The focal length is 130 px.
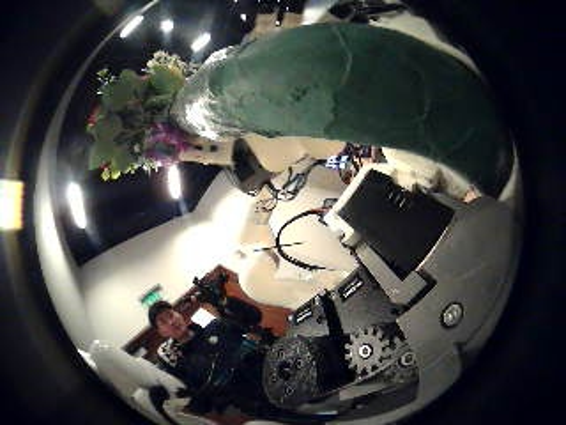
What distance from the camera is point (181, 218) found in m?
2.155

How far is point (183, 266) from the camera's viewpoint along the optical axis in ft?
4.670

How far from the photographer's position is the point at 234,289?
1.456 metres

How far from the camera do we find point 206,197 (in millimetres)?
2550

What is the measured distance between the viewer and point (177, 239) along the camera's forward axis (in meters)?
1.757

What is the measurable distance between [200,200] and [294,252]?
2096 millimetres

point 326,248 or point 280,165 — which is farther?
point 326,248

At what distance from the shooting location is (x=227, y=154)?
0.110 metres

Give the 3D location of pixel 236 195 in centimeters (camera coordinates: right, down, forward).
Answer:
(-80.2, -25.6, 244.8)

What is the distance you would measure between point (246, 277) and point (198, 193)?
290.6cm

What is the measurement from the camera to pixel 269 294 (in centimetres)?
33.1

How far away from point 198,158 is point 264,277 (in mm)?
334

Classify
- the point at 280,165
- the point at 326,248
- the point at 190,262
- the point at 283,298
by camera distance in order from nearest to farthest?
the point at 280,165 < the point at 283,298 < the point at 190,262 < the point at 326,248

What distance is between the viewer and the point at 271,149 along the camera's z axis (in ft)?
0.337

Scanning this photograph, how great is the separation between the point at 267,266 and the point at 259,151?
0.333 meters

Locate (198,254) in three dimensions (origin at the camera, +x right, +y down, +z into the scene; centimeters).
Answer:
(-111.2, 62.4, 164.6)

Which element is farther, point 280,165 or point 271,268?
point 271,268

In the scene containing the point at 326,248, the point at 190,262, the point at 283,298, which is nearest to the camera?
the point at 283,298

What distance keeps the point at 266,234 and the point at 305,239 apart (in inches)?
67.78

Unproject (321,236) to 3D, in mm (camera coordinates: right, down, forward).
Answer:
(656, 421, 2015)

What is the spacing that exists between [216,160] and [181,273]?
1.892 metres

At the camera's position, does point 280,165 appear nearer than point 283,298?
Yes

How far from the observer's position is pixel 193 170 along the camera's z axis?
2402 mm
